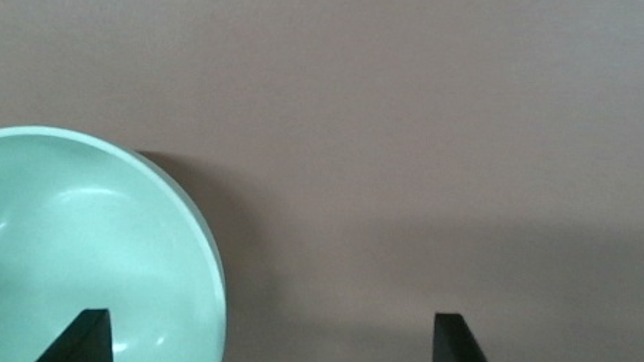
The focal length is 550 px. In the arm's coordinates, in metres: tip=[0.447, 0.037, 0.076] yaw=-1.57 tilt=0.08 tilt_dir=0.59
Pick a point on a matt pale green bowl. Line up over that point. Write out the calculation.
Matt pale green bowl: pixel (24, 228)
Going straight down, the gripper lands at: (295, 251)
Error right in the image: about -0.117 m
Error up in the image: about 0.013 m
Image right, in the arm's axes = (cos(yaw), sin(yaw)) = (cos(-1.57), sin(-1.57)) = (0.001, -1.000)
Image up, in the arm's axes = (-sin(yaw), cos(yaw)) = (1.000, 0.001)
Move = error right * image right + error up * image up = -0.117 * (0.001, -1.000) + 0.013 * (1.000, 0.001) = (0.013, 0.117) m
Goal = tip + move = (0.447, 0.037) + (0.013, 0.117) = (0.460, 0.154) m
Length of the move = sqrt(0.013^2 + 0.117^2) = 0.118 m
Lined up before the move (within 0.02 m)? 0.118 >= 0.02, so no
